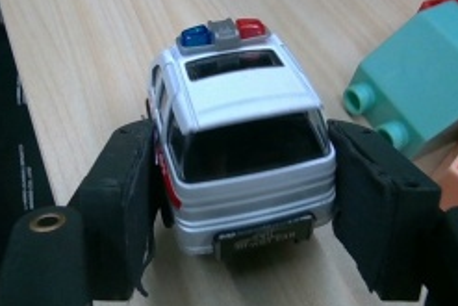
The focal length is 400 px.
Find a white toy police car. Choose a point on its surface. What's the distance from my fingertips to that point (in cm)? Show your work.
Where the fingertips would meet: pixel (238, 147), depth ≈ 11.2 cm
White toy police car: pixel (243, 149), depth ≈ 7.8 cm
Ahead = object depth − fingertip depth = 7.8 − 11.2 = -3.4 cm
Right of the fingertips ≈ -0.2 cm
Down from the fingertips ≈ -0.2 cm
Straight-line distance = √(ahead² + right² + down²) = √((-3.4)² + (-0.2)² + (-0.2)²) = 3.4 cm
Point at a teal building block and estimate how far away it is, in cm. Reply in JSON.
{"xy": [444, 67], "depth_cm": 11.2}
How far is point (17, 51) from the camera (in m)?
0.149
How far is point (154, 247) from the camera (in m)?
0.107
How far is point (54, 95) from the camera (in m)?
0.138
